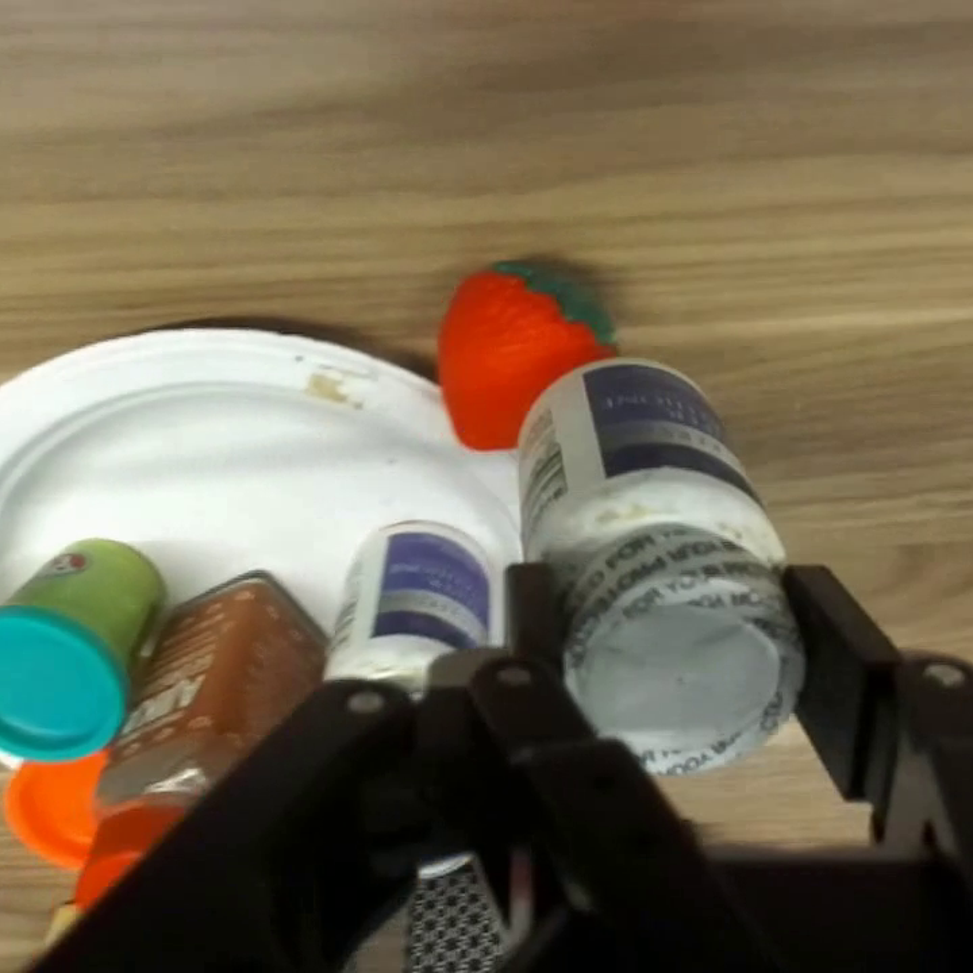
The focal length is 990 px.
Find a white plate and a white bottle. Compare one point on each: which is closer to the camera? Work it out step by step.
White plate: pixel (225, 447), depth ≈ 29.7 cm
White bottle: pixel (627, 464), depth ≈ 17.1 cm
Compare the depths: 17.1 < 29.7
Closer: white bottle
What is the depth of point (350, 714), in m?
0.115
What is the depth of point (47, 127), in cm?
25.1
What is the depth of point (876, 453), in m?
0.296
